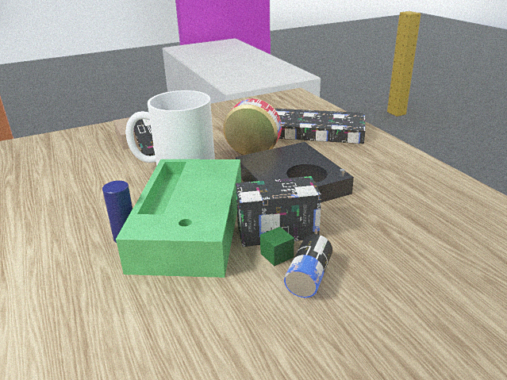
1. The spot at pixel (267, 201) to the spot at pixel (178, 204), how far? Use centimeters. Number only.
10.0
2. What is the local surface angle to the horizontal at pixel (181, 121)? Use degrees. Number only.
90
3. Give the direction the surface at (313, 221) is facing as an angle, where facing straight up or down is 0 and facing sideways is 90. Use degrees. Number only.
90
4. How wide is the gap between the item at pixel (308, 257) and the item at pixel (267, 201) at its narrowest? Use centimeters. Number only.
2.7
